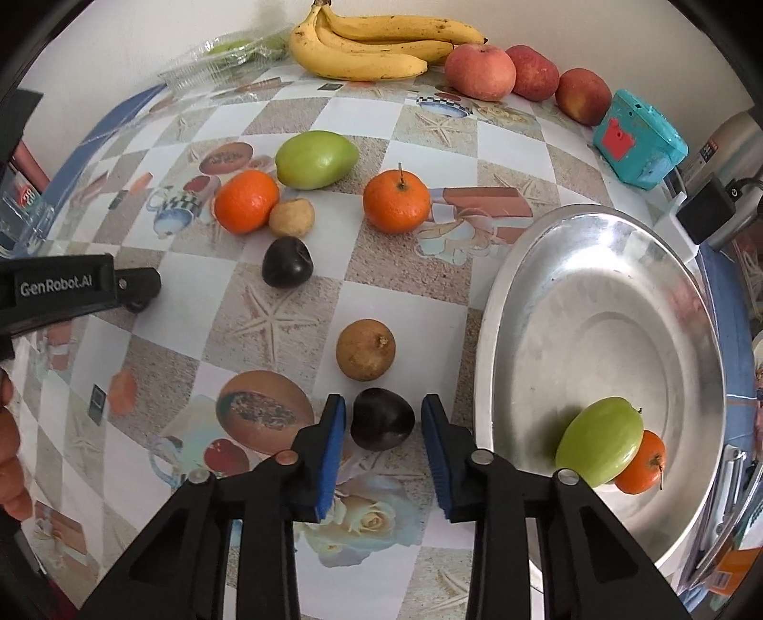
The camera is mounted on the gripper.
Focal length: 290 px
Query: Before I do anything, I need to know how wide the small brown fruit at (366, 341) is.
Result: 0.025 meters
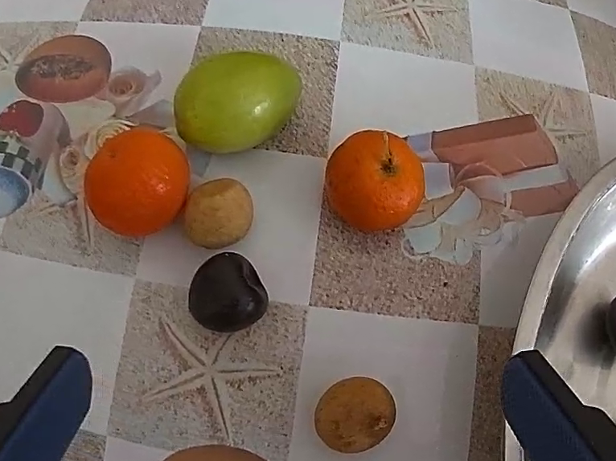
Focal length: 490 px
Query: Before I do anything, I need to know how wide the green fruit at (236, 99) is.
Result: 0.050 meters
